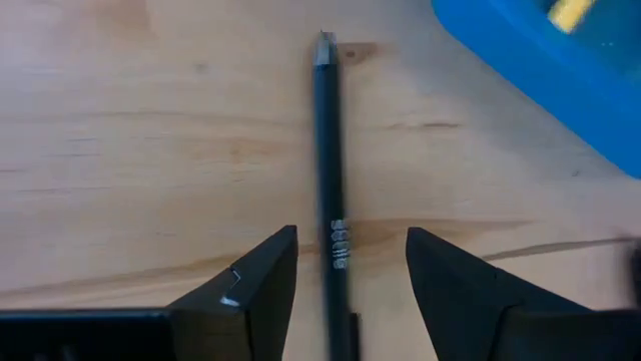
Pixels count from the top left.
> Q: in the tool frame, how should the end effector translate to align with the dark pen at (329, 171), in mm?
8 millimetres left, then 18 millimetres up
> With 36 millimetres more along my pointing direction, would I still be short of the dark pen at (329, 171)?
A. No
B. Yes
A.
